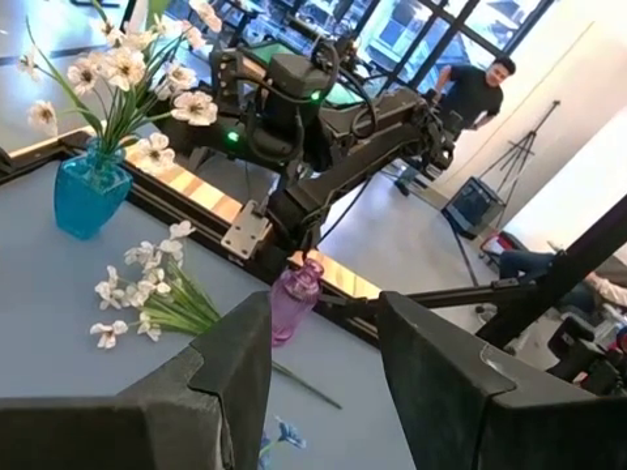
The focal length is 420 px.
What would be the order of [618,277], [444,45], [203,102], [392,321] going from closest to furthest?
[392,321]
[203,102]
[618,277]
[444,45]

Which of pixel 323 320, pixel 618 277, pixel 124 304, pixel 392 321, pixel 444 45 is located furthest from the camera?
pixel 444 45

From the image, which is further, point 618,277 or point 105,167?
point 618,277

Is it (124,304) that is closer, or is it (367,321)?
(124,304)

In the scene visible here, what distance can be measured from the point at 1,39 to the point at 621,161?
16.929 ft

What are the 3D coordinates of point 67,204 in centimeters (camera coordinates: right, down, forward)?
(-30.1, -3.8, 49.7)

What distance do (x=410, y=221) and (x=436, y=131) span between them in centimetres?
363.5

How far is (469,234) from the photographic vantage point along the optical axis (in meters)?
4.86

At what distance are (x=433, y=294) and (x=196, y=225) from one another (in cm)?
39.0

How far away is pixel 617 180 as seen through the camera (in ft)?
13.64

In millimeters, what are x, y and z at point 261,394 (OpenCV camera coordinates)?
(-11, 33, 87)

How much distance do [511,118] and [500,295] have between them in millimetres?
4559

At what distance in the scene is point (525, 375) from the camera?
6.5 centimetres

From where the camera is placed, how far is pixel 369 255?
311.9 cm

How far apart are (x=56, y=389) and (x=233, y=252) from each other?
33.0 centimetres

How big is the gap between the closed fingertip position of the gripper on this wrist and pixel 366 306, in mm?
592

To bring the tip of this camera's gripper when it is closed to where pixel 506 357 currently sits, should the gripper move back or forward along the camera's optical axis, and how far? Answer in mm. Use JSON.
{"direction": "back", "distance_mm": 38}

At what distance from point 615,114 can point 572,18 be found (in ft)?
3.32

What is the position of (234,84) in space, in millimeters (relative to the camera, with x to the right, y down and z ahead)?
(-85, -162, 451)

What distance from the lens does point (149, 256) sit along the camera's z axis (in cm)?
52.8

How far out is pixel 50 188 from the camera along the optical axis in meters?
0.57

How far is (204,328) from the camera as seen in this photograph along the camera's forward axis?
1.713ft

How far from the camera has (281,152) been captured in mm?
486

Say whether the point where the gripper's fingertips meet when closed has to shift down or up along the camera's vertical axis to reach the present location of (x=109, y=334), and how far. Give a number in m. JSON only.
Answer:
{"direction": "down", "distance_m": 0.088}

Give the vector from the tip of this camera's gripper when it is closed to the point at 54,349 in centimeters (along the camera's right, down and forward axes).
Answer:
(-26.1, 9.4, 29.2)

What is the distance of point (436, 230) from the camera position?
4.50 metres

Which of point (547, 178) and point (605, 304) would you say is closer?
point (605, 304)
